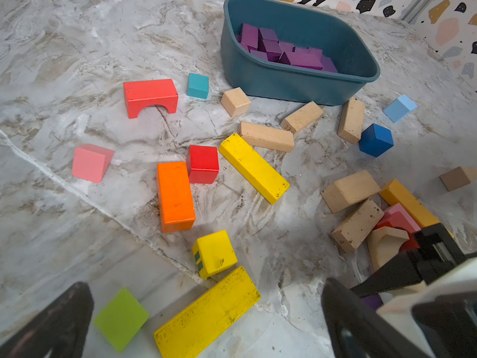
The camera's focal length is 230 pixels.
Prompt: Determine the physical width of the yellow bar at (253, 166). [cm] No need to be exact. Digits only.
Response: 3

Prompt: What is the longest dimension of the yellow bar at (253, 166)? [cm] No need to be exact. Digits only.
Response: 9

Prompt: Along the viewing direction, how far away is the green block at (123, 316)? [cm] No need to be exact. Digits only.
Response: 17

